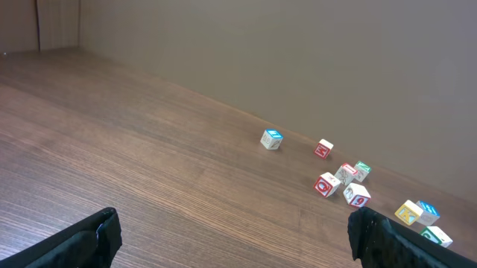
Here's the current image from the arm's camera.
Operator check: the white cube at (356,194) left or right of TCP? Right, judging by the image.
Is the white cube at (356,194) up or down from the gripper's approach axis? You'd move down.
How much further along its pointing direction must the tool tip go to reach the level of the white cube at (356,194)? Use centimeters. 26.3 centimeters along the approach axis.
